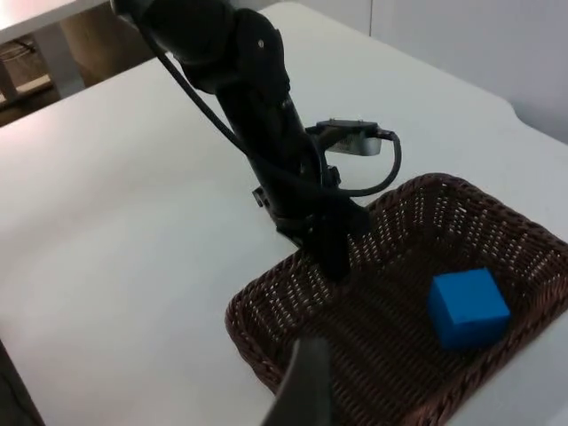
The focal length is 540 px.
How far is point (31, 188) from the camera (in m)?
0.709
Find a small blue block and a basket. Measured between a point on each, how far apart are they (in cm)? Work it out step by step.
Small blue block: at (470, 314), depth ≈ 46.6 cm
Basket: at (437, 225), depth ≈ 59.6 cm
Offset across the image ≈ 7.7 cm
Depth offset = 59.6 − 46.6 = 13.0 cm
Total distance = √(offset across the image² + depth offset²) = √(7.7² + 13.0²) = 15.1 cm
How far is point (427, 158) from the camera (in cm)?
70.7
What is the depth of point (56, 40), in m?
1.242
